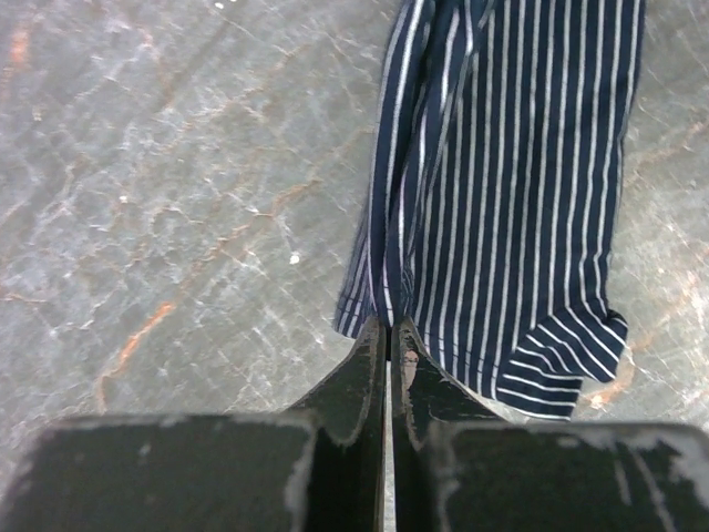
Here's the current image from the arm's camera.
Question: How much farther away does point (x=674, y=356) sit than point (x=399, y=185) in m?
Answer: about 0.052 metres

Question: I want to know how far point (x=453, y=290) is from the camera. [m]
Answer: about 0.219 metres

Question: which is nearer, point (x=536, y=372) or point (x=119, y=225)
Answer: point (x=536, y=372)

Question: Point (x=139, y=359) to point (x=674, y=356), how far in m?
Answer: about 0.281 metres

